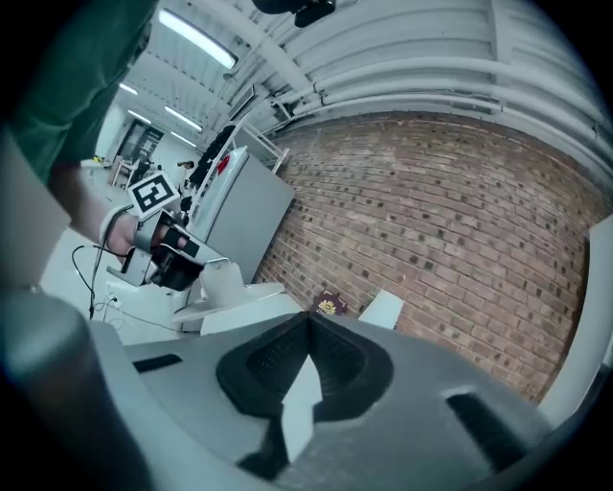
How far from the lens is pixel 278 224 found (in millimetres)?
1197

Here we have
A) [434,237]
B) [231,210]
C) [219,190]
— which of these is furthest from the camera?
[231,210]

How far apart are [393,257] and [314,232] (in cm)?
55.4

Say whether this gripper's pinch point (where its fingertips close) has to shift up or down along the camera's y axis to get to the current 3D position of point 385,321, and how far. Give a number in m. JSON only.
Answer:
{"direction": "down", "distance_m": 0.270}

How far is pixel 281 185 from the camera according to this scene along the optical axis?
1.079 m

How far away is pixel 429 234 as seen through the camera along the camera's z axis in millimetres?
613

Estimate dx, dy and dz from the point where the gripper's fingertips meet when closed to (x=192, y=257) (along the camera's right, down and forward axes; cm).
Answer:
(-15.2, -3.1, 5.9)

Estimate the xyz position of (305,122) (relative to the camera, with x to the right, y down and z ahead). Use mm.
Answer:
(-58, -1698, 1722)

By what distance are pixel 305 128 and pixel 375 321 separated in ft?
7.217

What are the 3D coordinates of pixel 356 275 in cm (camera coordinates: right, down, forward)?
(27.0, 19.4, 78.5)

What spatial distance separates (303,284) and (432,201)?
942mm

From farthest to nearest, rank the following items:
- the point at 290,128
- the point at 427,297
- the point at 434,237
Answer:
the point at 290,128
the point at 434,237
the point at 427,297

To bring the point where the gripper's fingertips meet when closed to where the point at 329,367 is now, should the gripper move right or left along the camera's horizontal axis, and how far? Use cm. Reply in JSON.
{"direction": "right", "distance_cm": 2.1}

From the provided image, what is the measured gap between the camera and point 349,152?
1079 mm

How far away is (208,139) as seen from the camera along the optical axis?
3.336 meters

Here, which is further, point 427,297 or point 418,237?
point 418,237

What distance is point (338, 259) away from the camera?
88.1cm

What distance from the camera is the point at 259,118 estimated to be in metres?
1.884

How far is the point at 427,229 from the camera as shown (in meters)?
0.623

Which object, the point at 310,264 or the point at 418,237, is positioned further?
the point at 310,264

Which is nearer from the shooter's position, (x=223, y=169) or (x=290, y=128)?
(x=223, y=169)

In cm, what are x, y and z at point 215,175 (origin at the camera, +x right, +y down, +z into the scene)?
(-80.8, -57.0, 105.2)

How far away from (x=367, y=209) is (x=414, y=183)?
0.330 m

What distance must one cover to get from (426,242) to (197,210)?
166.0 cm

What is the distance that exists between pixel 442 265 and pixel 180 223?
0.927 meters

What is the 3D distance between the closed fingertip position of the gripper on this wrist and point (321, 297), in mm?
740

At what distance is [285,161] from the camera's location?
1617 mm
